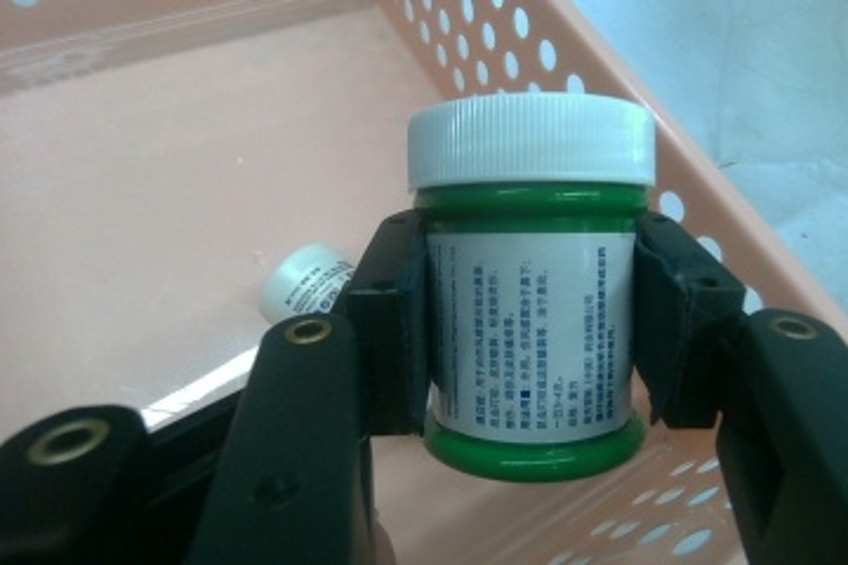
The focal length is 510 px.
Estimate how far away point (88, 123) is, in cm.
20.0
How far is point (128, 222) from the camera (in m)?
0.185
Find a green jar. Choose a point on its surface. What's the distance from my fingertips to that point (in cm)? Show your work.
Where the fingertips would meet: pixel (520, 260), depth: about 10.8 cm
Green jar: pixel (512, 333), depth: about 7.5 cm
Ahead = object depth - fingertip depth = 7.5 - 10.8 = -3.3 cm
Right of the fingertips: about -0.3 cm
Down from the fingertips: about 1.2 cm
Total distance = sqrt(ahead^2 + right^2 + down^2) = sqrt((-3.3)^2 + (-0.3)^2 + 1.2^2) = 3.5 cm
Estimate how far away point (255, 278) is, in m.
0.181
